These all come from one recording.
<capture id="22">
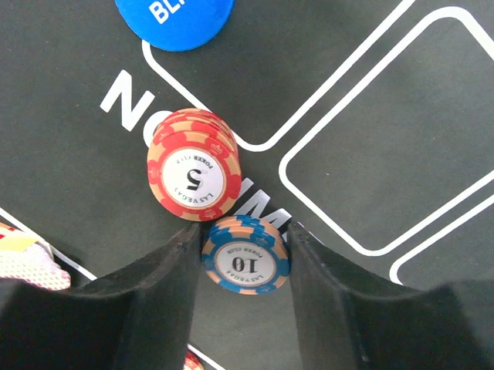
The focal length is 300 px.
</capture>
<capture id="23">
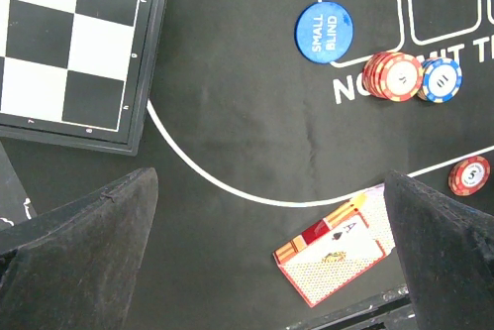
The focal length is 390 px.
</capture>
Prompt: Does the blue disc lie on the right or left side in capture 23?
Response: Right.

